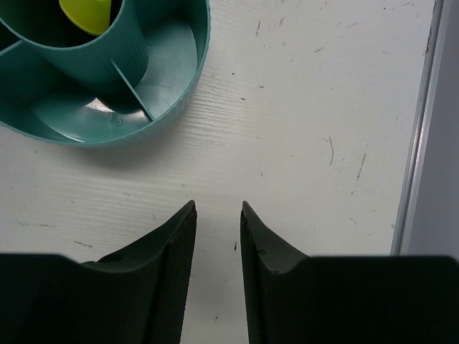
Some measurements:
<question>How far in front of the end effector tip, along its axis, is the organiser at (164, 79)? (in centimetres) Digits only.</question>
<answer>12.4</answer>
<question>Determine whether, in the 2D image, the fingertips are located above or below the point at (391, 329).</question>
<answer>above</answer>
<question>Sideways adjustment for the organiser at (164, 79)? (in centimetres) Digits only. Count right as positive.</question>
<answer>-4.8</answer>
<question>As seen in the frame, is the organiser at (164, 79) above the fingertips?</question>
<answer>yes</answer>
